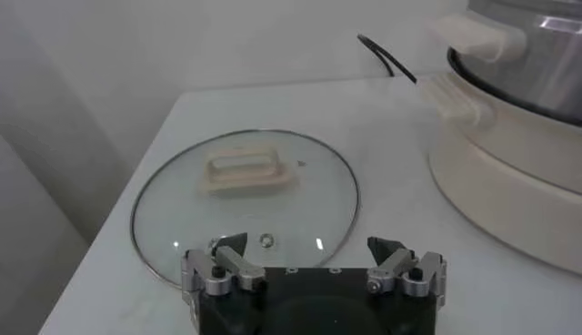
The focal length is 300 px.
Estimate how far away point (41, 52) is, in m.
0.569
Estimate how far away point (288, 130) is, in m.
0.497
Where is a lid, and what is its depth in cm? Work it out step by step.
Pixel: (259, 183)
Edges: (131, 221), (357, 186)
Apparent size = sqrt((357 - 131)^2 + (221 - 186)^2) = 229 px
True size: about 28.3 cm
Depth = focal length * true size / apparent size = 300 * 28.3 / 229 = 37.1 cm
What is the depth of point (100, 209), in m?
0.827
